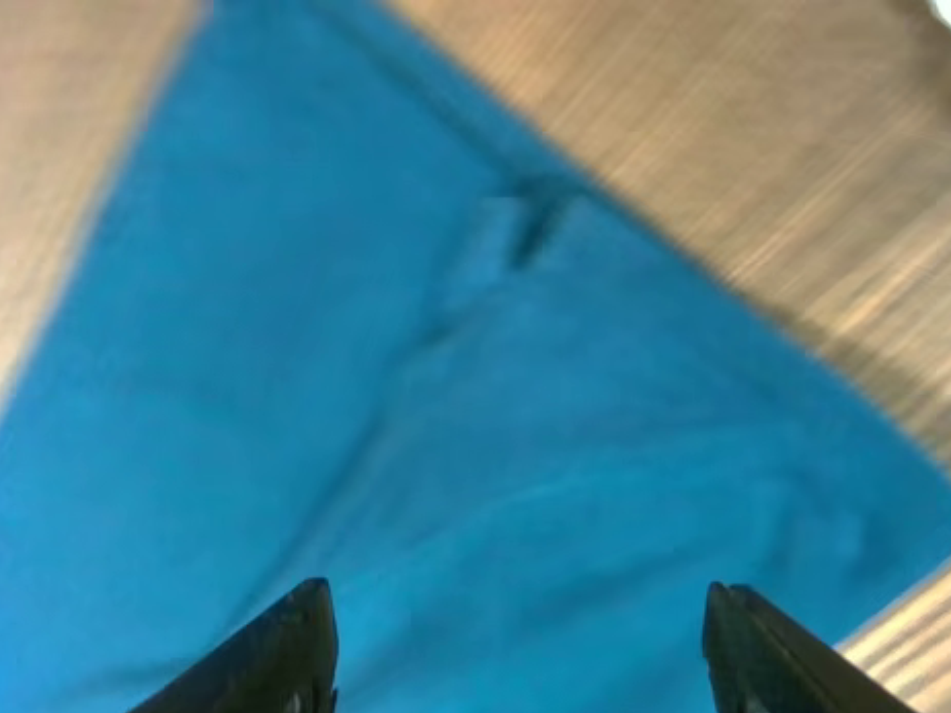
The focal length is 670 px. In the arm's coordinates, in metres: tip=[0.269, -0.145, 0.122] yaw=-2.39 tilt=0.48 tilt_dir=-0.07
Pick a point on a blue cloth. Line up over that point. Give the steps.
Blue cloth: pixel (393, 381)
Going straight down, the gripper lands at: (671, 443)
Error right in the image ≈ -0.105 m
Error up in the image ≈ 0.016 m
Image right, in the arm's axes = (cos(yaw), sin(yaw)) = (cos(-2.39), sin(-2.39)) = (-0.731, -0.683)
Image up, in the arm's axes = (-sin(yaw), cos(yaw)) = (0.683, -0.731)
Move = error right × image right + error up × image up = -0.105 × (-0.731, -0.683) + 0.016 × (0.683, -0.731) = (0.088, 0.060) m
Goal = tip + move = (0.269, -0.145) + (0.088, 0.060) = (0.357, -0.085) m
Distance to move = √(0.088² + 0.060²) = 0.107 m
Already lined up (within 0.02 m)? 0.107 ≥ 0.02, so no
